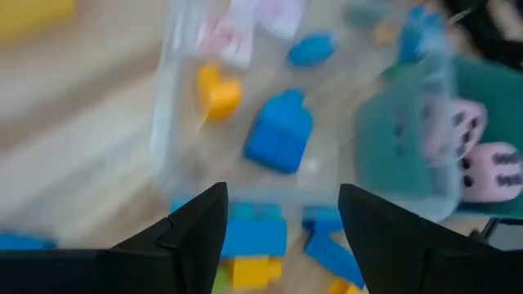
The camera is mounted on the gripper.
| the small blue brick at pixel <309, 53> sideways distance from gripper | 5.0 cm right |
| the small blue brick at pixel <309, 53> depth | 34.9 cm |
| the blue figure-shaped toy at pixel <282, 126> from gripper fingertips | 20.4 cm |
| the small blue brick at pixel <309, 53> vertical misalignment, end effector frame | 5.6 cm up |
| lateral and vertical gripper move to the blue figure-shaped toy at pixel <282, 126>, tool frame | 1.1 cm right and 2.5 cm down |
